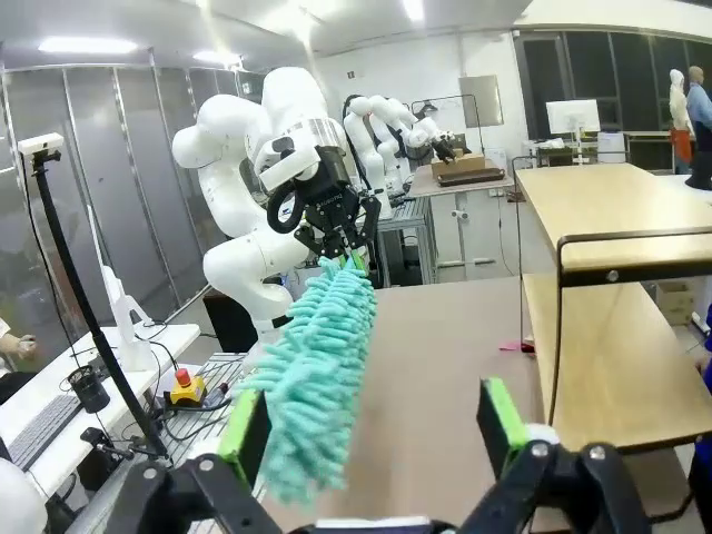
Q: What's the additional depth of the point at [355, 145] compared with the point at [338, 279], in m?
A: Approximately 1.74 m.
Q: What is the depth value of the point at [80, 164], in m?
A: Approximately 2.61 m.
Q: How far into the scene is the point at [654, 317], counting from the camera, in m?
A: Approximately 0.44 m.
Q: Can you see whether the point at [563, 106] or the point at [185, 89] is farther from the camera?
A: The point at [563, 106].
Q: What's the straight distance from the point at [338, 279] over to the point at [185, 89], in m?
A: Approximately 4.41 m.
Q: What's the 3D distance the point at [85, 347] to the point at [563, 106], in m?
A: Approximately 5.75 m.
